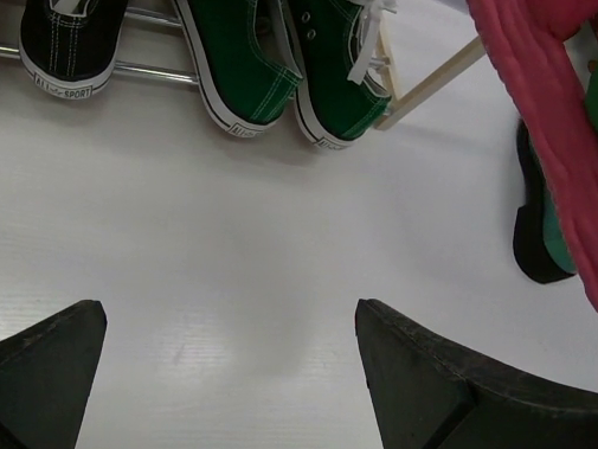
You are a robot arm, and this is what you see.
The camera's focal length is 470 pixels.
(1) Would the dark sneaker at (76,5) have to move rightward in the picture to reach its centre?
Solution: yes
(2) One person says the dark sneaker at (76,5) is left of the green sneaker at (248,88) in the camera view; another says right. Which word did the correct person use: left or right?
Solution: left
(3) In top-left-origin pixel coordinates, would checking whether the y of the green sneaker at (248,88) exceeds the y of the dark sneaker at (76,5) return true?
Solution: yes
